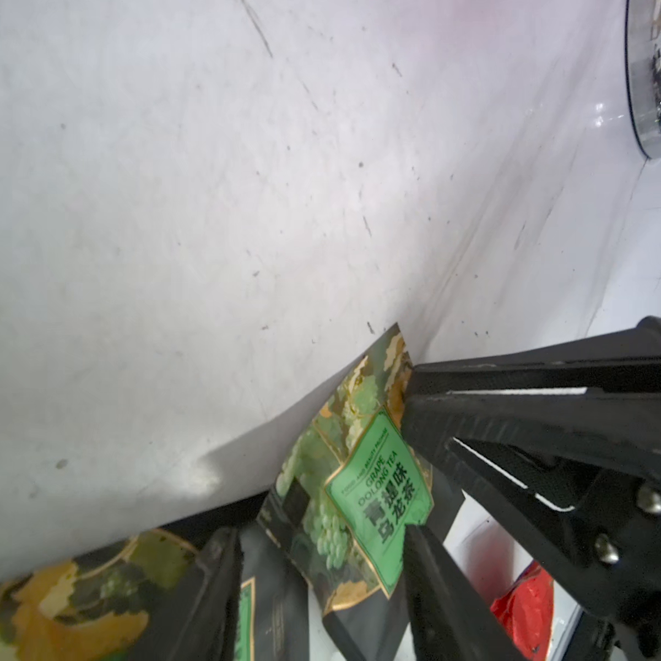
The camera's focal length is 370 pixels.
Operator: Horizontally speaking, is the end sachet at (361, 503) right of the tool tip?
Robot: yes
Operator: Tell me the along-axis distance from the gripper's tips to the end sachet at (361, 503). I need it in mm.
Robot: 17mm
